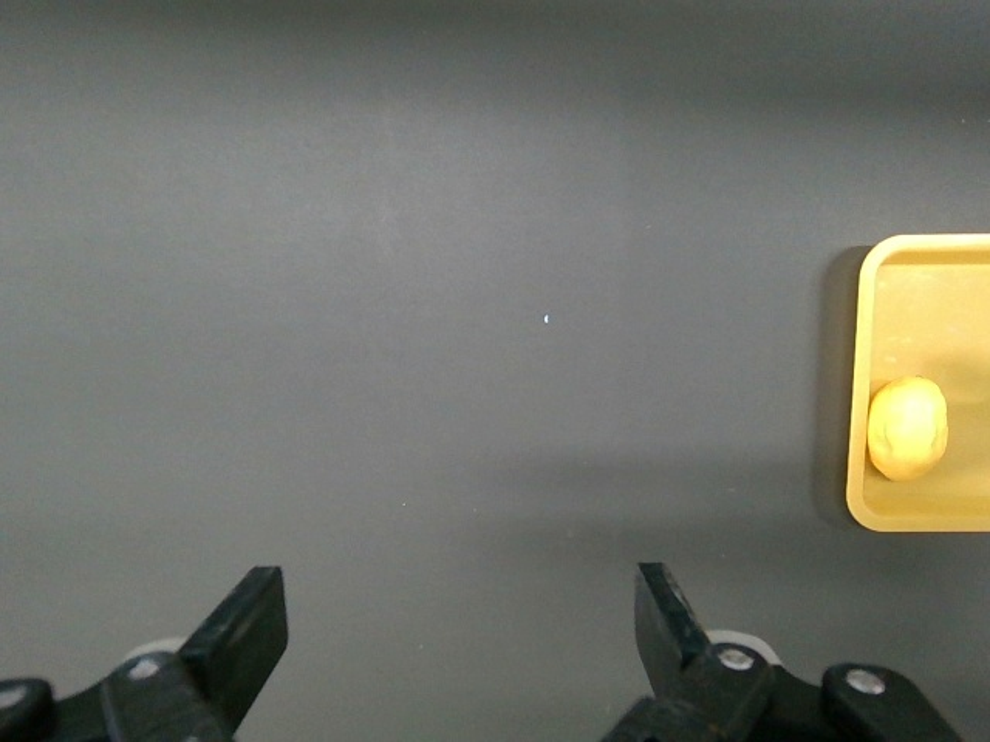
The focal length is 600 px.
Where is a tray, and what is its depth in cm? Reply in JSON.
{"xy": [859, 387], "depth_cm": 53.2}
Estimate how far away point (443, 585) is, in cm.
58.3
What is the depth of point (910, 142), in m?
0.527
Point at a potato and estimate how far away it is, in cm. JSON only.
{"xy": [908, 428], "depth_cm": 50.8}
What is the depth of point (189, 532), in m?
0.580
